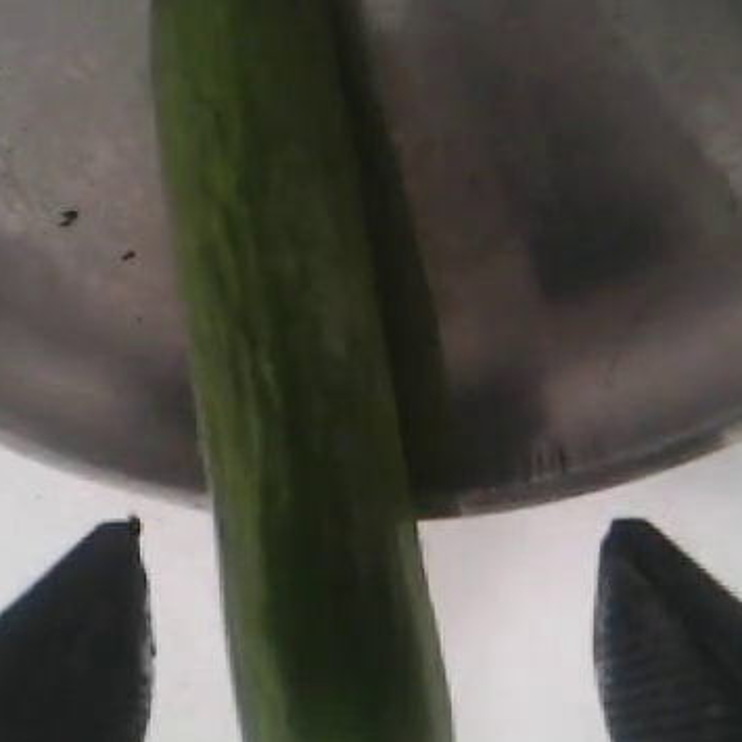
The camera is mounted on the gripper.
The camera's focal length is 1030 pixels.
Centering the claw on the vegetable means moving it 1.0 centimetres to the left and 0.9 centimetres up.
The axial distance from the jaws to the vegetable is 3.8 centimetres.
